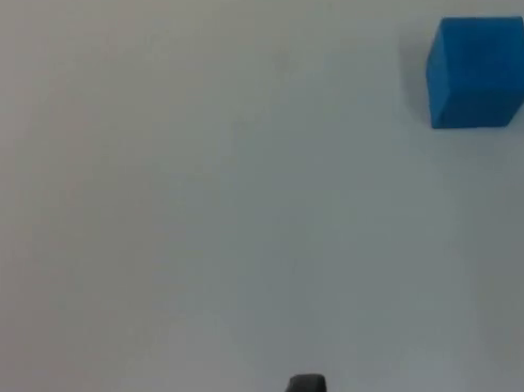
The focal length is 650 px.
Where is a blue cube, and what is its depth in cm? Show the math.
Position in the image: (479, 72)
Endpoints: (478, 19), (481, 126)
Size in the image = √((481 − 478)² + (126 − 19)²) = 107 px
Real size ≈ 6.4 cm
Depth = focal length × real size ÷ size in the image = 650 × 6.4 ÷ 107 = 38.9 cm
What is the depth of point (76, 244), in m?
0.369
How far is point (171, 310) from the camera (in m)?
0.361
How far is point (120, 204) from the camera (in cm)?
37.9
